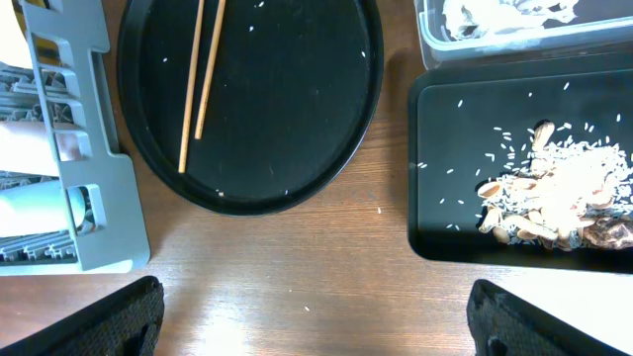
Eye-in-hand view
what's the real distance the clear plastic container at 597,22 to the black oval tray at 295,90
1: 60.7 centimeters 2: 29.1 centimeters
2: 29.1 centimeters
